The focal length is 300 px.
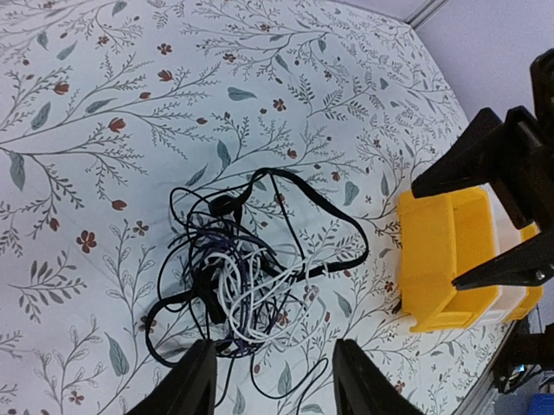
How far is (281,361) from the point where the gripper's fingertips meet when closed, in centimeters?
16.3

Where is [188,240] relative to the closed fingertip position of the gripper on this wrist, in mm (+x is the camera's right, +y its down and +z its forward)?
(-69, -22, 135)

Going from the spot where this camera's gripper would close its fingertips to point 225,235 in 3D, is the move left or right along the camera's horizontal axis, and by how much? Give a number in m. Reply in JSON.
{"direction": "left", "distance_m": 0.039}

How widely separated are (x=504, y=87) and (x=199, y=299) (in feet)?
2.364

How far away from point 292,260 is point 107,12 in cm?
34.6

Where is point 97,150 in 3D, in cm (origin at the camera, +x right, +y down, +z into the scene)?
(-15.0, -4.5, 21.8)

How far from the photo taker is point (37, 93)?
0.663ft

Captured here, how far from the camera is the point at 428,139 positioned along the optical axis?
0.432m

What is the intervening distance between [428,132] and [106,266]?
485 millimetres

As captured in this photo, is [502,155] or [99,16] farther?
[99,16]

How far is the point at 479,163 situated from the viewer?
0.179 metres

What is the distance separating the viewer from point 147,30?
10.68 inches

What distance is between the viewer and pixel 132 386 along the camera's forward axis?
0.578ft

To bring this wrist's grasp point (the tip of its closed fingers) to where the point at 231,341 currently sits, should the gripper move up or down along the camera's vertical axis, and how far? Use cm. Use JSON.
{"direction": "down", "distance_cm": 5.9}

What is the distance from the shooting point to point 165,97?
0.850 feet

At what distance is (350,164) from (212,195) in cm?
16.7

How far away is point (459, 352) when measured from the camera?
1.090 ft

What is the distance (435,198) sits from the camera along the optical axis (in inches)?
11.31

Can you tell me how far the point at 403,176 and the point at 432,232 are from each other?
110 mm

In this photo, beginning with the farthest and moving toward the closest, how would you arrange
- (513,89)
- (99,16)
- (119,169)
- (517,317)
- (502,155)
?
(513,89) → (517,317) → (99,16) → (119,169) → (502,155)

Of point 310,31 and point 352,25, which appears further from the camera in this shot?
point 352,25

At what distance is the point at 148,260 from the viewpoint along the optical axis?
213mm

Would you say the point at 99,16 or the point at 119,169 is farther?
the point at 99,16

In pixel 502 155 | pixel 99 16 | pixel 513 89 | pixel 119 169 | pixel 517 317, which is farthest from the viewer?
pixel 513 89

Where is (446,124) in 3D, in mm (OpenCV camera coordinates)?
(327, -149, 484)

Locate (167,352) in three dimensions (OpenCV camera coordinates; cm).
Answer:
(-8.2, 11.4, 19.7)

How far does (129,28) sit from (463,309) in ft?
1.732
